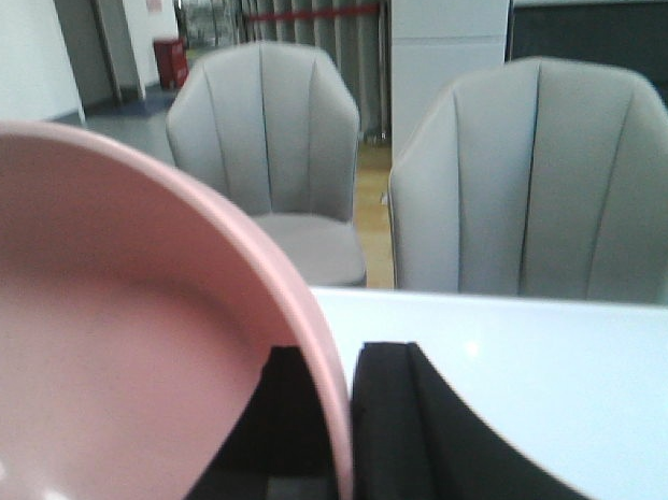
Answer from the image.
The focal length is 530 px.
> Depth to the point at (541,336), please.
0.502 meters
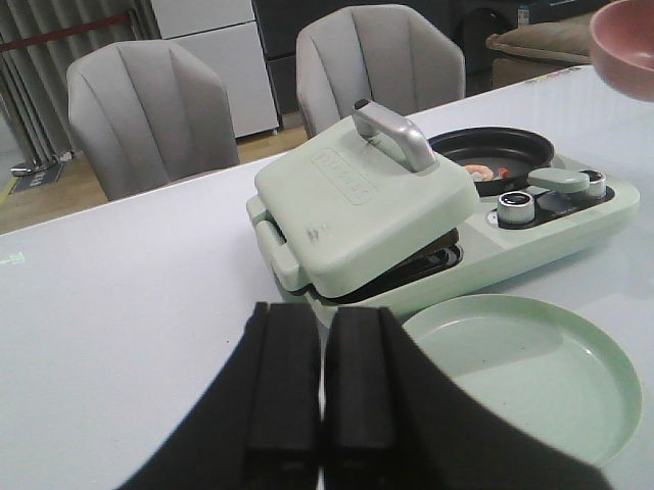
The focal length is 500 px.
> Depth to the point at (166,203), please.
0.828 meters
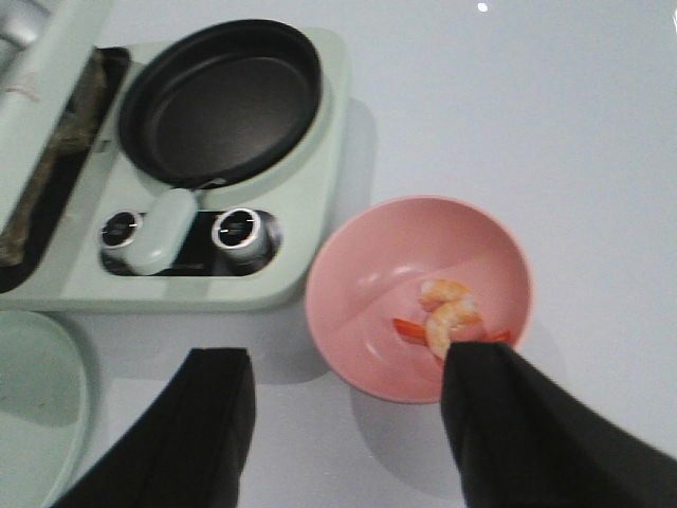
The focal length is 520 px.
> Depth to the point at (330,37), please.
0.434 meters
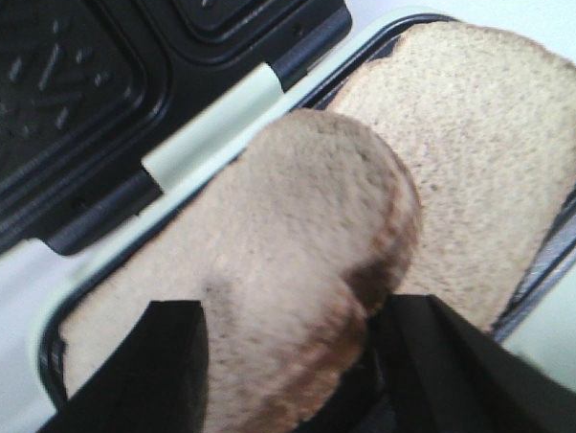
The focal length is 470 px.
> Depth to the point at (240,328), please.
0.132 meters
